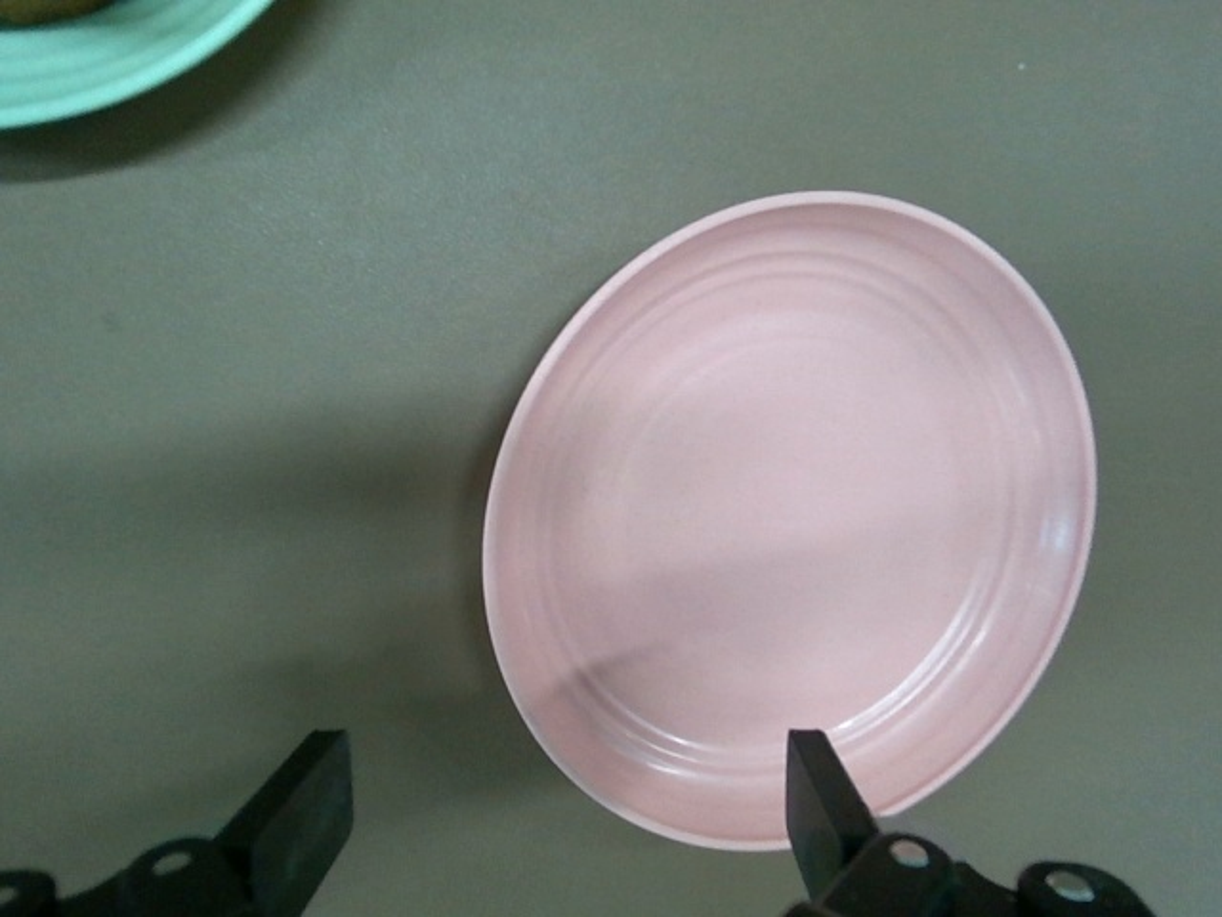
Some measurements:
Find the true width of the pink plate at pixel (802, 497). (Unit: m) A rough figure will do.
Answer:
~0.20 metres
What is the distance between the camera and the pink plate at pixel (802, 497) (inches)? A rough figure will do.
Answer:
~9 inches
